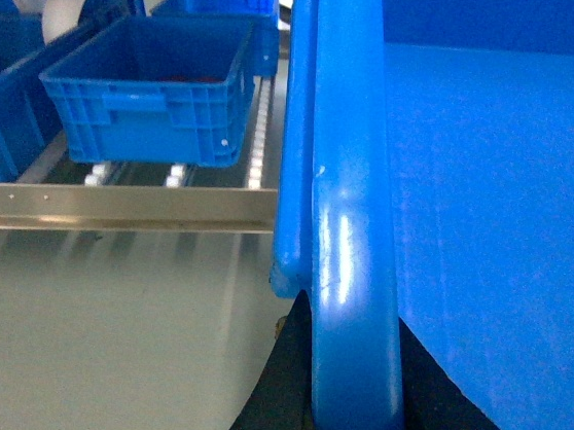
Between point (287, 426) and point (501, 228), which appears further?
point (501, 228)

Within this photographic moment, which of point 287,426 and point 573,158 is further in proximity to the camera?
point 573,158

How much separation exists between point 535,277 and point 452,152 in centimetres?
9.2

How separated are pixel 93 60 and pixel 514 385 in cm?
90.6

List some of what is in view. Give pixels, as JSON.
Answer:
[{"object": "smaller blue box", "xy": [154, 88]}, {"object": "white roll", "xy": [72, 2]}]

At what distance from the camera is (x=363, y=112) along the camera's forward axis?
0.09 metres

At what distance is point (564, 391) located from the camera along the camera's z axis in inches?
8.35

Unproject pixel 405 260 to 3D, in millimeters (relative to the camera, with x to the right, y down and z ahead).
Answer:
(68, 26, 237)

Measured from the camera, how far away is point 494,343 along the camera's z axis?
22.1 centimetres

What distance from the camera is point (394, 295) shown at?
7.6 centimetres

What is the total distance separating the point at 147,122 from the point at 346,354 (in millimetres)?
735

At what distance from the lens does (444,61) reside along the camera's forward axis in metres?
0.30

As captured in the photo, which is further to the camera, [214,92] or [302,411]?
[214,92]

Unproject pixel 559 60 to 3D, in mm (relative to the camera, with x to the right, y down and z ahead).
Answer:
(207, -119, 309)

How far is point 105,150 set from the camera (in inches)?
30.58

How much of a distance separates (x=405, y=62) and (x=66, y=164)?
2.279 feet

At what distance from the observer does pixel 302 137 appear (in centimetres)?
9.2

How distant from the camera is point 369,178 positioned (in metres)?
0.08
